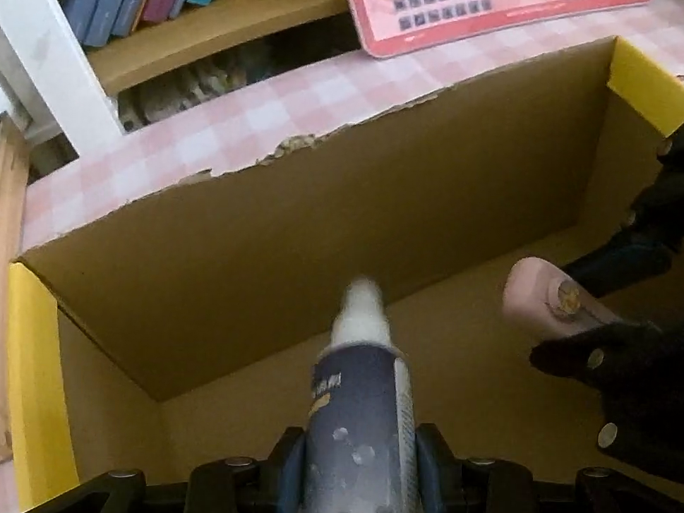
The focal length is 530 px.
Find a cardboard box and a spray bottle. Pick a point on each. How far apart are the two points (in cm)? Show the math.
Cardboard box: at (185, 322), depth ≈ 20.0 cm
Spray bottle: at (361, 475), depth ≈ 12.6 cm
Gap in the image plane ≈ 7.9 cm
Depth gap = 20.0 - 12.6 = 7.4 cm
Straight-line distance = √(gap in the image plane² + depth gap²) = √(7.9² + 7.4²) = 10.8 cm
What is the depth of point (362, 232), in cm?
20.1
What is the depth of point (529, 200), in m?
0.229
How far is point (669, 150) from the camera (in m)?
0.142
